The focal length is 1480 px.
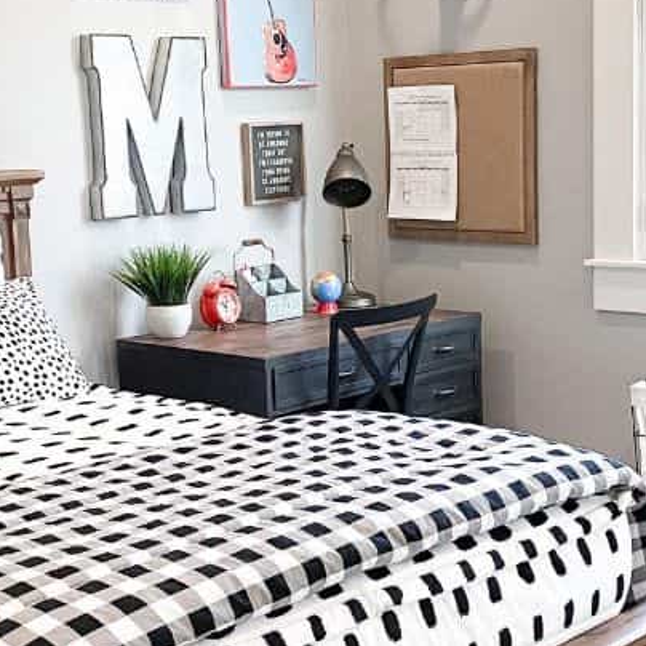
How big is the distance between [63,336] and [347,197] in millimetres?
997

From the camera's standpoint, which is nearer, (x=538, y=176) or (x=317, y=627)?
(x=317, y=627)

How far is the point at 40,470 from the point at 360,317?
3.82 feet

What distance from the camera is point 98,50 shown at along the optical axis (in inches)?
163

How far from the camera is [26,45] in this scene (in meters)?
4.00

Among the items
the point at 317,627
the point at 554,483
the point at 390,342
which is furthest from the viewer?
the point at 390,342

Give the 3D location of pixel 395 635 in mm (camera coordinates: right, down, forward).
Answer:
(107, 457, 2150)

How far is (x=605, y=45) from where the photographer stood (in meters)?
4.22

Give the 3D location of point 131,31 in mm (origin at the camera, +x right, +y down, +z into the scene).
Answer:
(-544, -832, 4244)

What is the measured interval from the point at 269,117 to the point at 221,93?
0.72ft

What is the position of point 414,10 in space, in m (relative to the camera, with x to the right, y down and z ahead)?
(0.29, -0.99, 4.70)

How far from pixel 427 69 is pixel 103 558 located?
114 inches

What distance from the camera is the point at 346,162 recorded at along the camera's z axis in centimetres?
456

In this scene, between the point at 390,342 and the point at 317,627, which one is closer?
the point at 317,627

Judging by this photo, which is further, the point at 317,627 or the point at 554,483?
the point at 554,483

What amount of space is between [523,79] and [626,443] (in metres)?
1.13

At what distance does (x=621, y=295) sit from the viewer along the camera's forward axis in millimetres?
4316

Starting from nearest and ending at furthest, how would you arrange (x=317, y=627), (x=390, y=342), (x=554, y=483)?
(x=317, y=627) → (x=554, y=483) → (x=390, y=342)

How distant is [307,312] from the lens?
4625 mm

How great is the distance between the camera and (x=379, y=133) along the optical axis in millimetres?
4841

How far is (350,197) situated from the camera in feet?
15.0

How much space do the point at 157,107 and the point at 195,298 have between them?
0.58m

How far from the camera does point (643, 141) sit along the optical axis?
166 inches
